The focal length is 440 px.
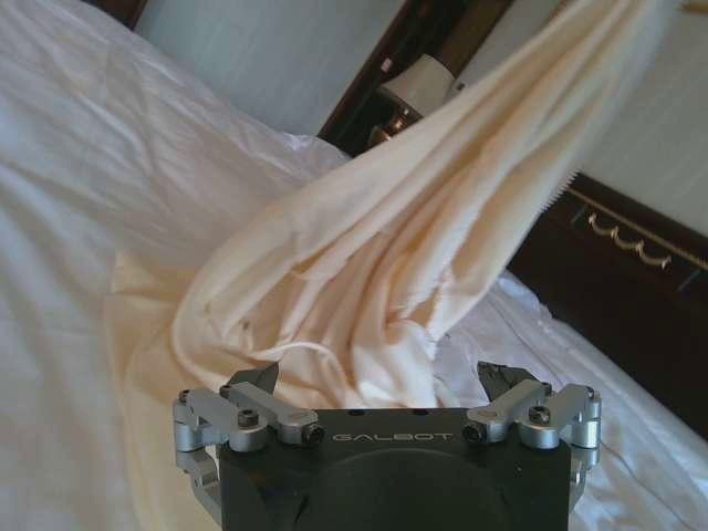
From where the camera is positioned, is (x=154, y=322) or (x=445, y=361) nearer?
(x=154, y=322)

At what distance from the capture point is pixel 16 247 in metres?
0.317

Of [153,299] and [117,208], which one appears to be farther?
[117,208]

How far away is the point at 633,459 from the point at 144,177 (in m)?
0.852

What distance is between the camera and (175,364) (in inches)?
12.44

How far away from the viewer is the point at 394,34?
11.453 ft

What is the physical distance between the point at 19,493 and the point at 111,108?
61.1cm

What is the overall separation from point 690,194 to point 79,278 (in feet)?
6.324

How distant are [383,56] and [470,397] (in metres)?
3.520

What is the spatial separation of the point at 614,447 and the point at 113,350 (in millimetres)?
753

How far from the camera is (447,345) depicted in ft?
2.399

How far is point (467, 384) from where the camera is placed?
64.0 centimetres

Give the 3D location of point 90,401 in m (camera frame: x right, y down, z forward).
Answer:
(-0.160, 0.078, 0.259)

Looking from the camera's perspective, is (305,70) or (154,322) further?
(305,70)

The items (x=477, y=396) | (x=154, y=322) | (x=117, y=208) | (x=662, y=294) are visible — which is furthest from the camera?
(x=662, y=294)

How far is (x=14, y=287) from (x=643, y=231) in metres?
1.868

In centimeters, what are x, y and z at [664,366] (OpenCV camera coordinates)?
(103.1, 31.9, 144.7)

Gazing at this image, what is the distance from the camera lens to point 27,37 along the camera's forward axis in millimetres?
694

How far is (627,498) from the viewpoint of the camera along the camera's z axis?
588 mm

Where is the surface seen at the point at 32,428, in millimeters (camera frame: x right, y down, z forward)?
(-173, 84, 230)

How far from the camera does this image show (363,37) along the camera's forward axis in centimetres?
353.3

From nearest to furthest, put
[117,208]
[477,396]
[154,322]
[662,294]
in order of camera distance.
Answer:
[154,322]
[117,208]
[477,396]
[662,294]

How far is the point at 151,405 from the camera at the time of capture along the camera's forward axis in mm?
279
